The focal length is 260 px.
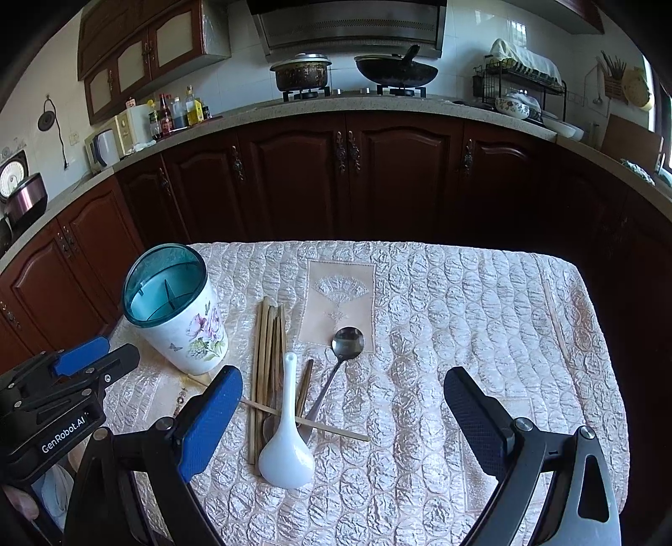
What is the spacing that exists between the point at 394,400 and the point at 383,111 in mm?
818

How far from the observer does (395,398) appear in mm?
266

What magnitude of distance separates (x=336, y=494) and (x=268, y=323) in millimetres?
238

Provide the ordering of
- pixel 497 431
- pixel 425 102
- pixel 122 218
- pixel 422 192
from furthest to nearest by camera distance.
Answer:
pixel 122 218
pixel 422 192
pixel 425 102
pixel 497 431

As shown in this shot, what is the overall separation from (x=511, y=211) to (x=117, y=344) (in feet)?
4.103

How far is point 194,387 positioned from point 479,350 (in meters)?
0.373

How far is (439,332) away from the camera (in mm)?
321

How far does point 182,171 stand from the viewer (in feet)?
2.810

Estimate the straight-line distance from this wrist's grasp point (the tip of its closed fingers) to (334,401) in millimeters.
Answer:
160

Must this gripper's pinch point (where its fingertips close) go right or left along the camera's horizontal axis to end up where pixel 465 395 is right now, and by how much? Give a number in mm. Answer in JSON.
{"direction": "right", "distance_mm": 49}

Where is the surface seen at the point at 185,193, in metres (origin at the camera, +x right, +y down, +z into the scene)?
(-0.677, -0.464, 0.935)

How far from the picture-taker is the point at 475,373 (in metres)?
0.273

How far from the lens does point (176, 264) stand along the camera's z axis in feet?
0.972

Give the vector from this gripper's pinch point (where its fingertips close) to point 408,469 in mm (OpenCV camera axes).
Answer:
(66, 128, 73)

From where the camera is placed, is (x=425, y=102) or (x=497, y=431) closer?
(x=497, y=431)

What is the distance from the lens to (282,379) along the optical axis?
0.292 m

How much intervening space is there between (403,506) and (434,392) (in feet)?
0.430

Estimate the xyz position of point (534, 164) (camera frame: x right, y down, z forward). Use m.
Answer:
(0.725, -0.499, 0.658)

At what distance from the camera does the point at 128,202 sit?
37.70 inches

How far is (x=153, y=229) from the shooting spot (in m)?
1.083

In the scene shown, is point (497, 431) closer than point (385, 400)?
Yes

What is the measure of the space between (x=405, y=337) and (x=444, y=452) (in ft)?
0.502

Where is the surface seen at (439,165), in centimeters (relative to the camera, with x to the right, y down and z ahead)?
(34.8, -46.1, 76.3)

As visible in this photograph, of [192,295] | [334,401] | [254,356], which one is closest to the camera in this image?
[192,295]

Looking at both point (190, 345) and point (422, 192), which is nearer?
point (190, 345)

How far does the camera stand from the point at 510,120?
0.566m

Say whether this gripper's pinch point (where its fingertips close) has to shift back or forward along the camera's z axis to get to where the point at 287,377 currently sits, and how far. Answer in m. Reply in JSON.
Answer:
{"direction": "forward", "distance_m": 0.129}
